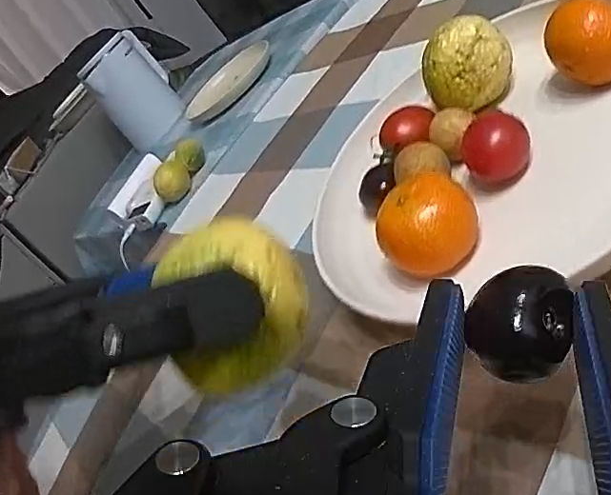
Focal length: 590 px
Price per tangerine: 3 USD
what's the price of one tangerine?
3 USD
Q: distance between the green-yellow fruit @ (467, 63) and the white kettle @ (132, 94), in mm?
1076
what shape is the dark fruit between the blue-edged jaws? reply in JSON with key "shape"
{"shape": "round"}
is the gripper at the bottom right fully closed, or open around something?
open around a dark fruit
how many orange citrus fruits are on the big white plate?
There are two orange citrus fruits on the plate.
